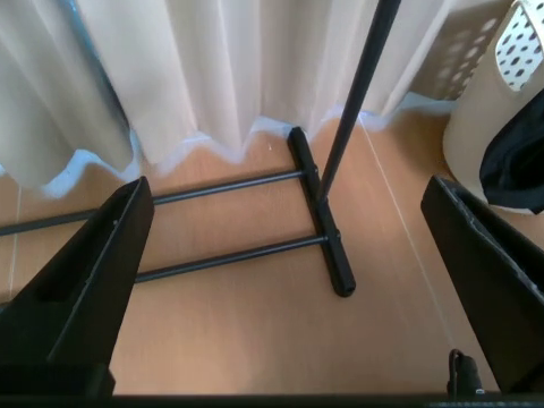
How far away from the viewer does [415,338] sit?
719 millimetres

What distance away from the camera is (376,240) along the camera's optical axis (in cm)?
80.6

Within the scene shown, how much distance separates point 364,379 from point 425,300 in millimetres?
200

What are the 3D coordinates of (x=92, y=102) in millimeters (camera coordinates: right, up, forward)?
(-309, 175, 630)

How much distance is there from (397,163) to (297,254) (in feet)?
1.112

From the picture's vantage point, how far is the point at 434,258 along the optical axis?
79.2 centimetres

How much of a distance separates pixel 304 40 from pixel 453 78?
16.98 inches

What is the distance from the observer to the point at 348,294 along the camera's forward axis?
74.1 centimetres

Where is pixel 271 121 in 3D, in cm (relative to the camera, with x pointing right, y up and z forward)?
(-0.2, 20.1, 90.7)

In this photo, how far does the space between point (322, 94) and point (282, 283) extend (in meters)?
0.405

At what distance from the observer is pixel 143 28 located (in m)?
0.572

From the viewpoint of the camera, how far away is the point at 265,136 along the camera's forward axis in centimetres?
91.8

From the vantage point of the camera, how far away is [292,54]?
705mm

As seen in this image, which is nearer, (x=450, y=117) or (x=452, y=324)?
(x=452, y=324)

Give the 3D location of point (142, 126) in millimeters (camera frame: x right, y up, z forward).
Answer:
(-251, 151, 714)

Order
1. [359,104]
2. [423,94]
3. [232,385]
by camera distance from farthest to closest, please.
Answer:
[423,94], [232,385], [359,104]

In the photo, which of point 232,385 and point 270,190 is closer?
point 232,385

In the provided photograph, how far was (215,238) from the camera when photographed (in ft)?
2.600

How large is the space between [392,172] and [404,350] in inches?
15.62

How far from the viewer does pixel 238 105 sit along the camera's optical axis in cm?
73.9

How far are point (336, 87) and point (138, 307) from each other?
62.0 cm

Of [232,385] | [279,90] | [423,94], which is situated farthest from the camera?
[423,94]

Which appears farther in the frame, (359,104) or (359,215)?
(359,215)
